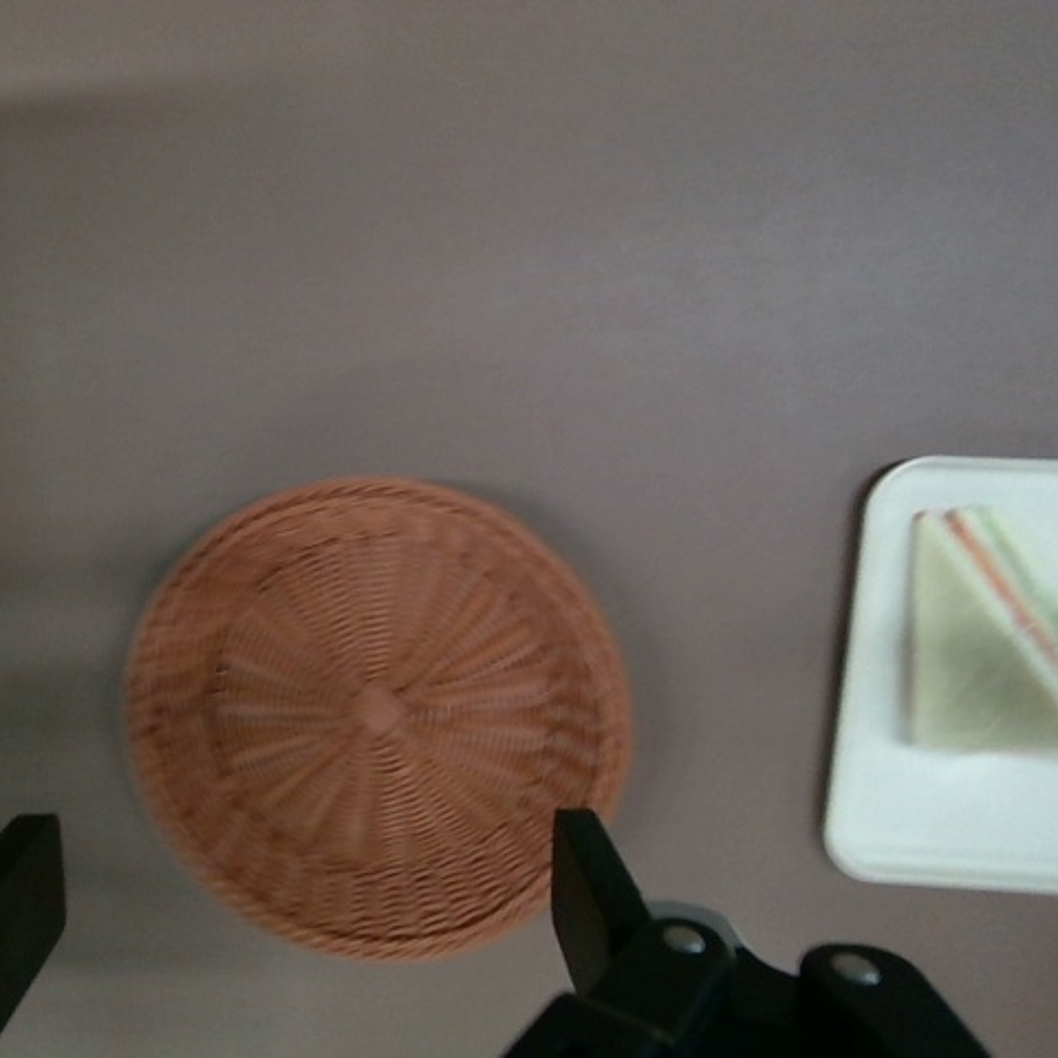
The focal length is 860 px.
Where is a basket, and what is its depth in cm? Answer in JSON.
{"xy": [378, 717], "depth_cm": 53.9}
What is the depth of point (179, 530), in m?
0.541
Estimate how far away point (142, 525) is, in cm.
54.3
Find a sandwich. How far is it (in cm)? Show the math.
Location: (995, 642)
Endpoints: (1010, 519), (1010, 752)
Apparent span = 752 - 519 = 233 px
Actual span ≈ 14.3 cm
Distance from the camera = focal length × actual span / apparent span = 860 × 14.3 / 233 = 52.8 cm
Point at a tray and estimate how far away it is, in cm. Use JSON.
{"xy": [964, 838], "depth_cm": 53.2}
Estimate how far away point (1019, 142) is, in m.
0.469
